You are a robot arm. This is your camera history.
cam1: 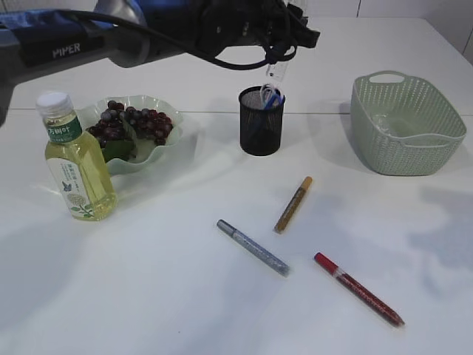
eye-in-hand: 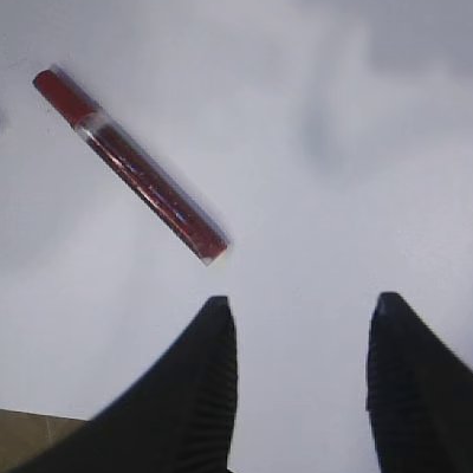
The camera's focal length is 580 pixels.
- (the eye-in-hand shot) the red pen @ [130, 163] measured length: 13.0 cm.
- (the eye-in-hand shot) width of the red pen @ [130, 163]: 1.8 cm.
